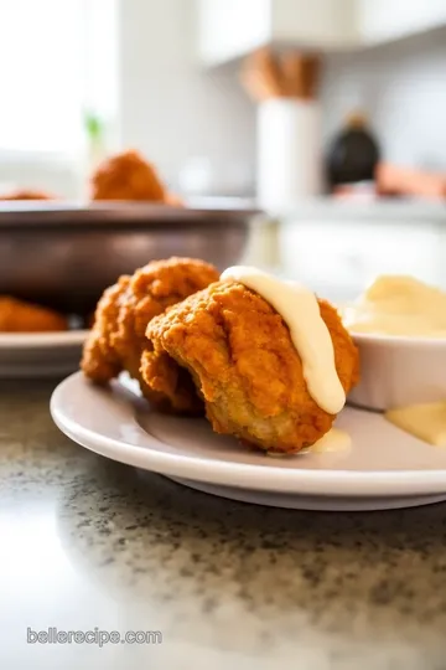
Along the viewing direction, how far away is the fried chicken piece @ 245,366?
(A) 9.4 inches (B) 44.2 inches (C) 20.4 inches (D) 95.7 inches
C
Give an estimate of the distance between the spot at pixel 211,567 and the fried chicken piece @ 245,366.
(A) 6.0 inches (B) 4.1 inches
B
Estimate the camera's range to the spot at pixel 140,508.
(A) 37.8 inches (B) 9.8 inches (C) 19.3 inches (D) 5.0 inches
C
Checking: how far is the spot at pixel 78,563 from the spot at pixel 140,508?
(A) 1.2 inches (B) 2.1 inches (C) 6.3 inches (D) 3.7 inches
B
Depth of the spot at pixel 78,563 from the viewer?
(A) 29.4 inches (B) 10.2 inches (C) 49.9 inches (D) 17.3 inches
D
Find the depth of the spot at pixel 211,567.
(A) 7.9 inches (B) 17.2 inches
B
